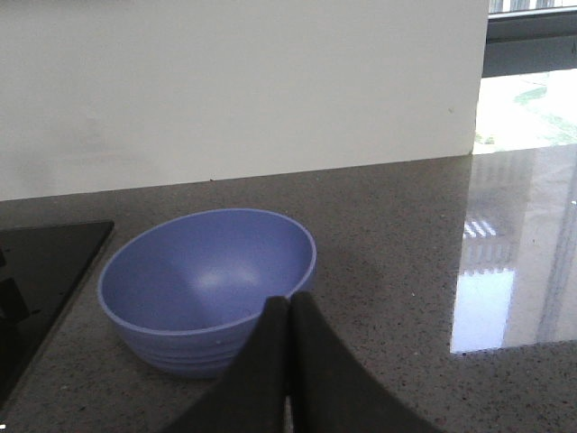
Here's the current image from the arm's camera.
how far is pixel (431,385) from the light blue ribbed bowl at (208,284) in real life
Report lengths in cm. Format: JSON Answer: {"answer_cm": 19.4}
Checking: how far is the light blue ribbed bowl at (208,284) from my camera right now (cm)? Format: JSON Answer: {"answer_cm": 38.3}
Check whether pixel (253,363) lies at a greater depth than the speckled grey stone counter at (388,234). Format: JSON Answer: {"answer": false}
